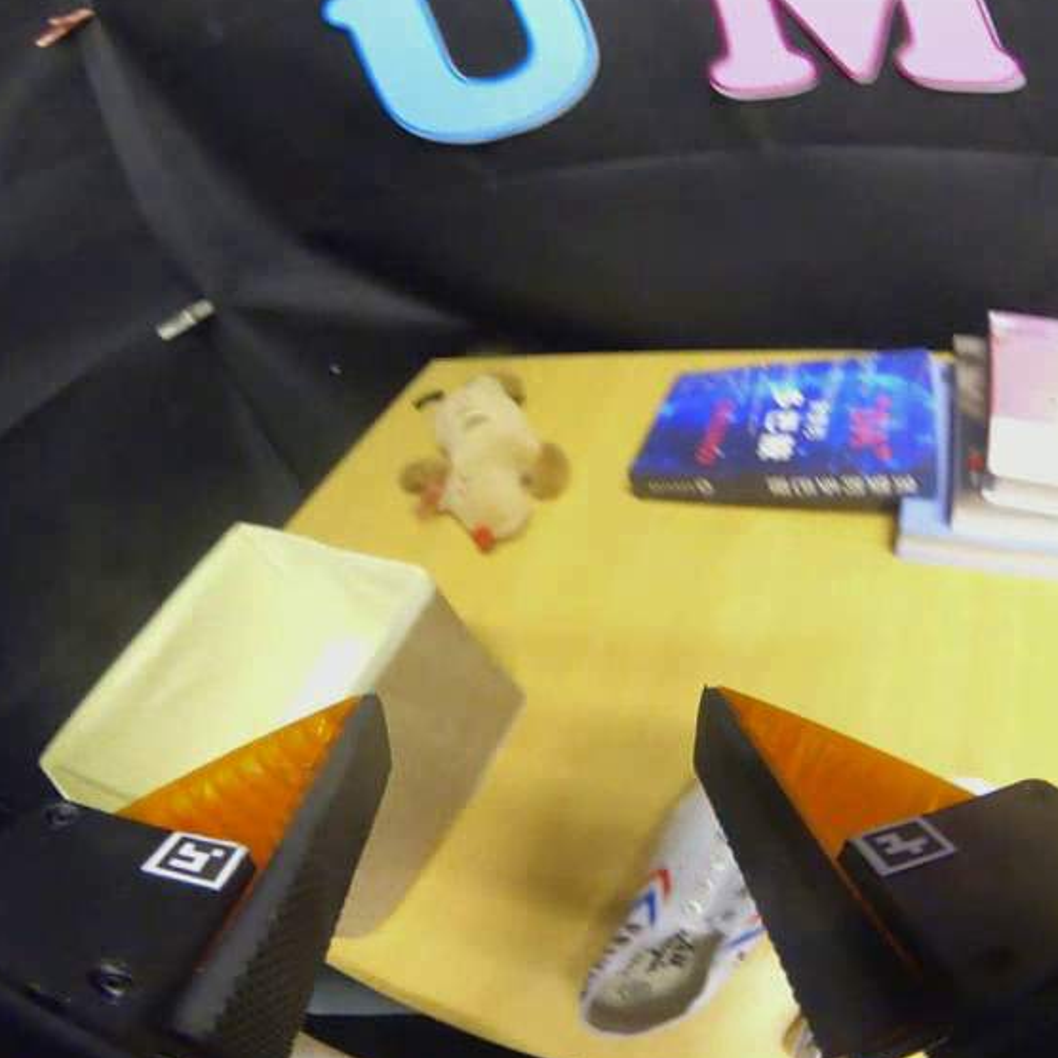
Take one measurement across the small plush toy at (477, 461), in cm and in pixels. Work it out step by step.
Physical size ≈ 13.5 cm
Endpoints: (420, 497), (532, 428)
Apparent size = √((532 - 420)² + (497 - 428)²) = 132 px
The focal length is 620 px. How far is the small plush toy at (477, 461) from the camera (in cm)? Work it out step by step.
Distance from the camera = focal length × physical size / apparent size = 620 × 13.5 / 132 = 63.4 cm
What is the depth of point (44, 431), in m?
0.750
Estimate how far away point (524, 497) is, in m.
0.579
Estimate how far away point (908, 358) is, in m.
0.514
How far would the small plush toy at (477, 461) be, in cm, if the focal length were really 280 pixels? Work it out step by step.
Distance from the camera = focal length × physical size / apparent size = 280 × 13.5 / 132 = 28.6 cm
